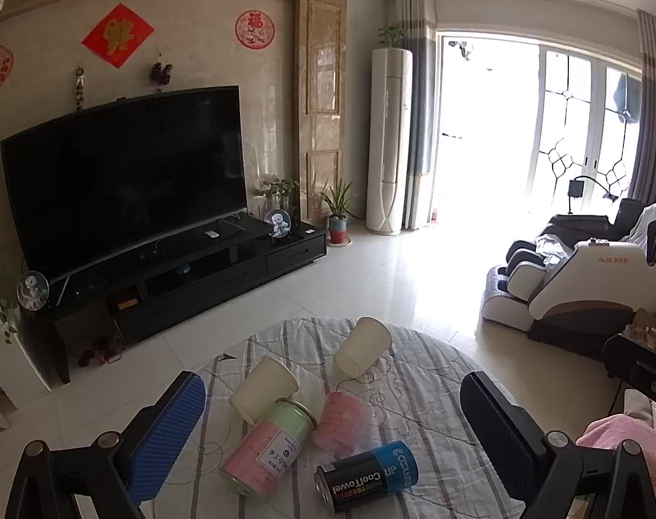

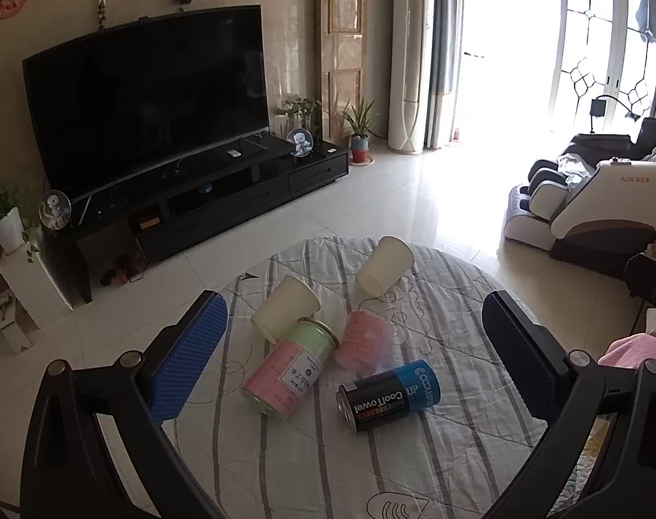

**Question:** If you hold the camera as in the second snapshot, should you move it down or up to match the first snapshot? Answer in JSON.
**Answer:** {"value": "up"}

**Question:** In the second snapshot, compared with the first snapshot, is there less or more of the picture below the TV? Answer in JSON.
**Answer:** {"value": "more"}

